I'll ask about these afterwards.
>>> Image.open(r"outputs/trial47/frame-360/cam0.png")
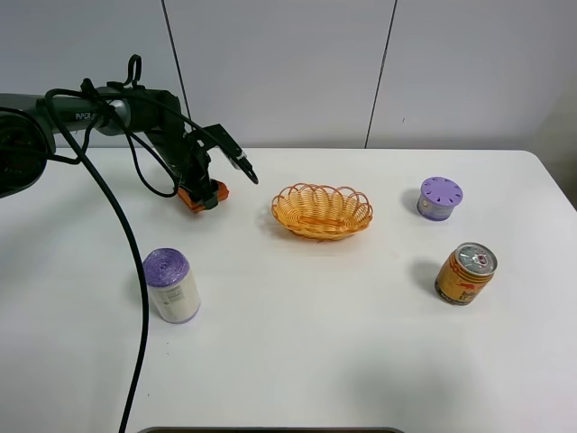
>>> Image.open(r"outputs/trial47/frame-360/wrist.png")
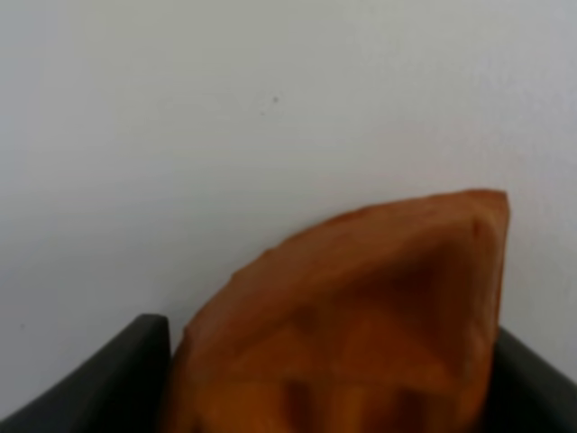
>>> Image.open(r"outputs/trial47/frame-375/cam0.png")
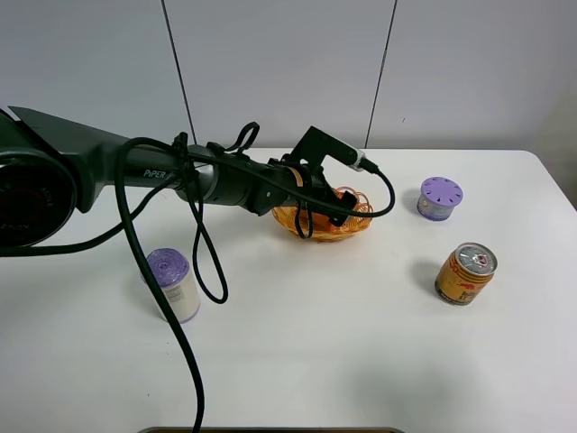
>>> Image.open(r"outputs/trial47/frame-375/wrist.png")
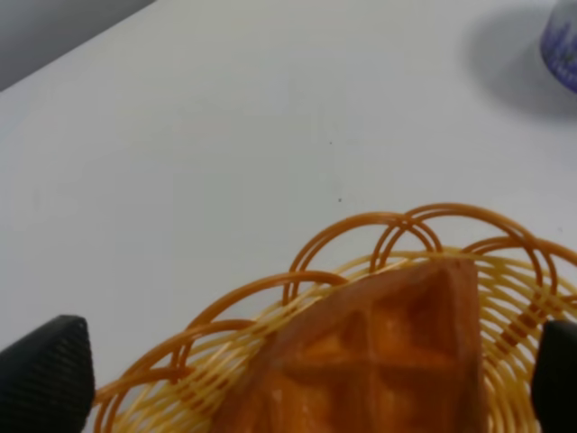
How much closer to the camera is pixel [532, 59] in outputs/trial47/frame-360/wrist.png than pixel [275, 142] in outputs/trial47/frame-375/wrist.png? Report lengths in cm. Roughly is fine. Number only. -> 14
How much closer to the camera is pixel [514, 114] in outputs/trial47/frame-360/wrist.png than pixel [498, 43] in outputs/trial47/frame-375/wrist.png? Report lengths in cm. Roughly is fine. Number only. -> 17
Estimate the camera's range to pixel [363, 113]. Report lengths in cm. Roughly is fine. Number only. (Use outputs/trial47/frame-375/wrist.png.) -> 27
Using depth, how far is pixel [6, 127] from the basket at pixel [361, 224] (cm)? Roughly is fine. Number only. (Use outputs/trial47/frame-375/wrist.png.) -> 18
